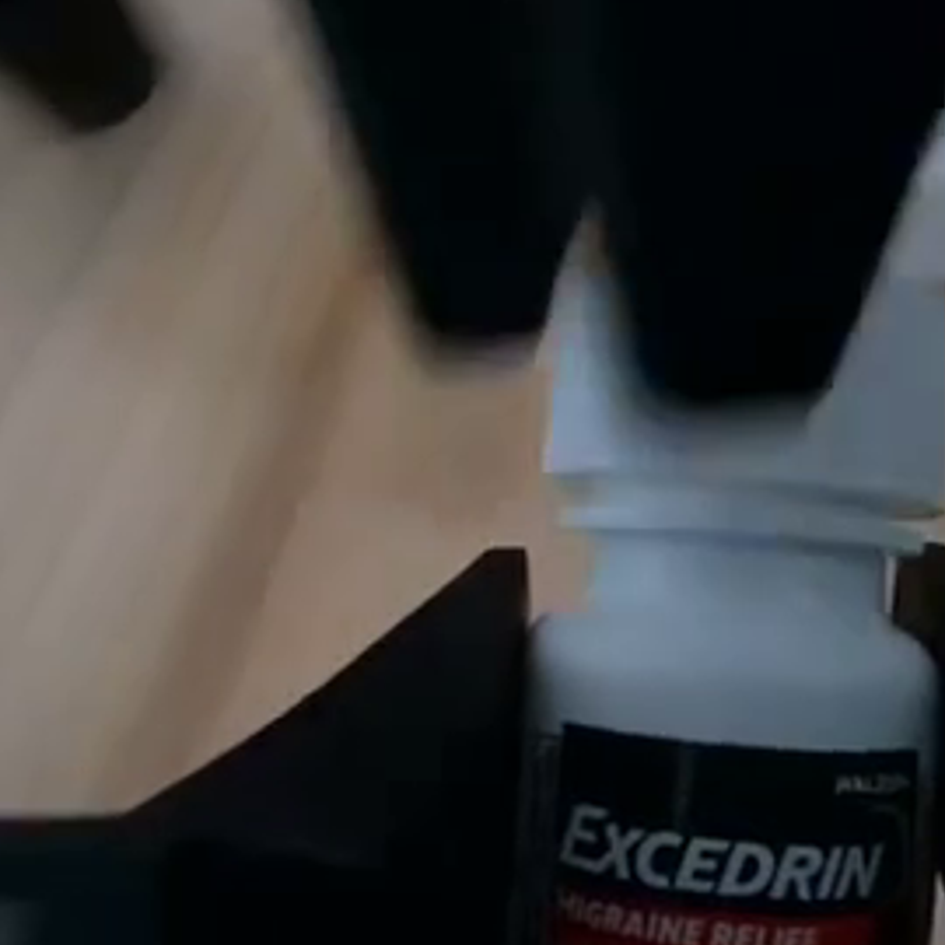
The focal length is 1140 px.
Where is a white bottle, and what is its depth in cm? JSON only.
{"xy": [722, 869], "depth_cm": 7.7}
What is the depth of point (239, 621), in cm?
36.3
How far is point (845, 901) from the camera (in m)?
0.08
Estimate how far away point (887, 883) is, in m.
0.08
